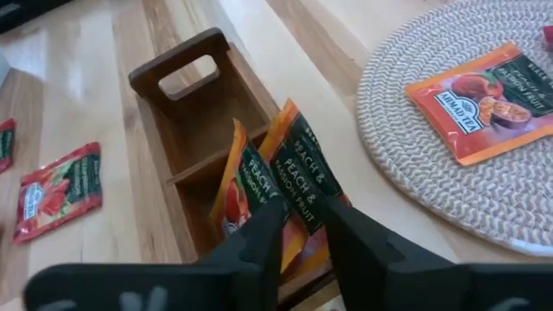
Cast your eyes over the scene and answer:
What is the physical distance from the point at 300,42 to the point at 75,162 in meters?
0.222

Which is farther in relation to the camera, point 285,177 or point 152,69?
point 152,69

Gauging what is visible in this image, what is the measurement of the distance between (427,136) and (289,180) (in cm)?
10.1

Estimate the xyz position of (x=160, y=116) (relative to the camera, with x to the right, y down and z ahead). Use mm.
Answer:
(-83, -29, 197)

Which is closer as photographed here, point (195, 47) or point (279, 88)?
point (195, 47)

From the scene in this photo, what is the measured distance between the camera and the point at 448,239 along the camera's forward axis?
0.152 metres

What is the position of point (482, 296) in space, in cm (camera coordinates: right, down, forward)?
(2.7, 1.8, 3.7)

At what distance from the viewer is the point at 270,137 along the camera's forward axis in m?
0.145

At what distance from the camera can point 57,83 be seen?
0.311 m

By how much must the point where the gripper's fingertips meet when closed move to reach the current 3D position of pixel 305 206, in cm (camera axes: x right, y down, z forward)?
(0.2, 0.3, 1.6)

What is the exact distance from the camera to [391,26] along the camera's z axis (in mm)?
238

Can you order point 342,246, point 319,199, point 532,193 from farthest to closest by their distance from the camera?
point 532,193
point 319,199
point 342,246

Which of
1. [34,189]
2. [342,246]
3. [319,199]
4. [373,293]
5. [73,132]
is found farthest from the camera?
[73,132]

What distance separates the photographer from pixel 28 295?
3.7cm

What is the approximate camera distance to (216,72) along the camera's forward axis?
208 mm

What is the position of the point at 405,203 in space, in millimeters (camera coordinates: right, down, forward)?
(76, 27, 166)

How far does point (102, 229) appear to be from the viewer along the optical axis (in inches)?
8.11

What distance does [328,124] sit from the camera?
0.205 m

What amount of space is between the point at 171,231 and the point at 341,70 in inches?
6.98

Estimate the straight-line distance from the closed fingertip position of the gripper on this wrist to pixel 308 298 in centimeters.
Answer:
4.0

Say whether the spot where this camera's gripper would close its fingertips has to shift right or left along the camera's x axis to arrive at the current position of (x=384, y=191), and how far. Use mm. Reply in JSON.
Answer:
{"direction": "right", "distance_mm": 55}

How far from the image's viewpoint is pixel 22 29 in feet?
1.297

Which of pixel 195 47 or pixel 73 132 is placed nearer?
pixel 195 47

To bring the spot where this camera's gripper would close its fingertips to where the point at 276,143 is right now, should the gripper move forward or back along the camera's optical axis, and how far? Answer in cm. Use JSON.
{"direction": "forward", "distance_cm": 3.1}

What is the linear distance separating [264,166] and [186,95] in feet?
0.350

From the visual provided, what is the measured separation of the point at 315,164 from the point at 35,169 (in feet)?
0.884

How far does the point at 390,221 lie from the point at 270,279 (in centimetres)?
11.7
